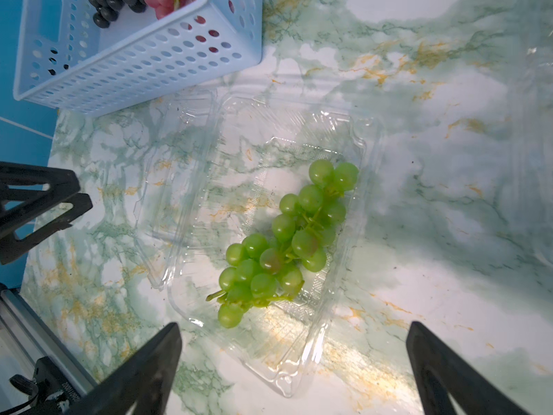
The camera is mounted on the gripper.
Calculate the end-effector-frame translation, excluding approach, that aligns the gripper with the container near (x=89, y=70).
It needs 8.2 inches left and 3.8 inches up.
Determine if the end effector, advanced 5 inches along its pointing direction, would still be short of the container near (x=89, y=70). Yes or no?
yes
